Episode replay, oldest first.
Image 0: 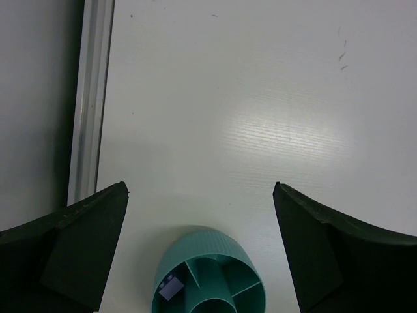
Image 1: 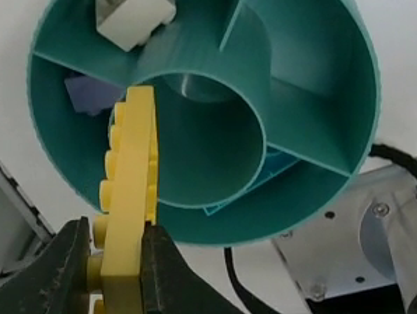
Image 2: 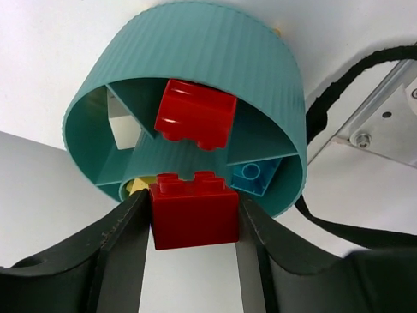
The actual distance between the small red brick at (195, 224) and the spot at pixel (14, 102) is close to 11 inches.
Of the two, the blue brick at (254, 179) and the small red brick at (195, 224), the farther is the blue brick.
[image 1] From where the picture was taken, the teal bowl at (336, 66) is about 11 inches away.
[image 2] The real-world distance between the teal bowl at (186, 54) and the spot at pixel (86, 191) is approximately 13 inches.
